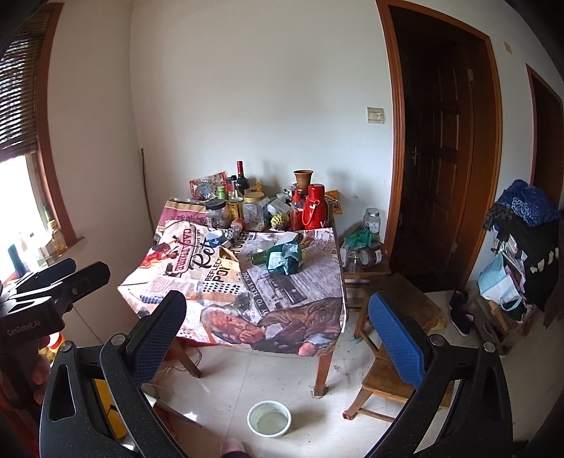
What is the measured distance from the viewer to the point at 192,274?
2.293 ft

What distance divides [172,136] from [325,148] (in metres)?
0.891

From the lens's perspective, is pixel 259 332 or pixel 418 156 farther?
pixel 418 156

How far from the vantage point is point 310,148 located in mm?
1051

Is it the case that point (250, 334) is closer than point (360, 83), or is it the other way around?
point (250, 334)

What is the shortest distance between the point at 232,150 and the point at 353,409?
1.409 metres

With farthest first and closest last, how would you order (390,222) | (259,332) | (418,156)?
(418,156), (390,222), (259,332)

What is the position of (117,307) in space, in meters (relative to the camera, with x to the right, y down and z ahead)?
(-0.945, 0.447, 0.985)

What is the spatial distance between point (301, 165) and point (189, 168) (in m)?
0.658

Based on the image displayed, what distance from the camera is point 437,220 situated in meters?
1.554

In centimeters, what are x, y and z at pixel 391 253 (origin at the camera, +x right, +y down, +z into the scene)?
(73.0, 13.1, 123.4)

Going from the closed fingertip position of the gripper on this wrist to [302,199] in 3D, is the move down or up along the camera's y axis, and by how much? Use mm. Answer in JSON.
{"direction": "up", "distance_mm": 176}

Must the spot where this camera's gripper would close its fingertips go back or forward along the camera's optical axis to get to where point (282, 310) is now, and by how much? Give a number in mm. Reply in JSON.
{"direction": "forward", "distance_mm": 407}

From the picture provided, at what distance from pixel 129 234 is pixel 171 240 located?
0.550m

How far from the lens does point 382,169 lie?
102.7 cm

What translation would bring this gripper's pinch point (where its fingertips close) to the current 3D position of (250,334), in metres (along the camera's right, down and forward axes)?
(-0.076, 0.261, 0.457)

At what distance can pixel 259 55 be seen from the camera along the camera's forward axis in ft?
2.743

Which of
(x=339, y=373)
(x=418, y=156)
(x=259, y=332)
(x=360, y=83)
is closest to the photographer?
(x=259, y=332)

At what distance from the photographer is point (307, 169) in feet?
3.627

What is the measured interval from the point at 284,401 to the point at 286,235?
850mm

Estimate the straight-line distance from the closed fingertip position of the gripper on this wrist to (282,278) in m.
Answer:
0.537

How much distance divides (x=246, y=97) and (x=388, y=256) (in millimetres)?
1247

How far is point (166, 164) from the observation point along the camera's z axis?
47.19 inches

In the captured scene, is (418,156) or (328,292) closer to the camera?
(328,292)

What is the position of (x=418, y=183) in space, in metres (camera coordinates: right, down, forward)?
(1.408, -0.492, 1.773)

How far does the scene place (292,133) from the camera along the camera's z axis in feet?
3.366

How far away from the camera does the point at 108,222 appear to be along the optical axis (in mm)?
972
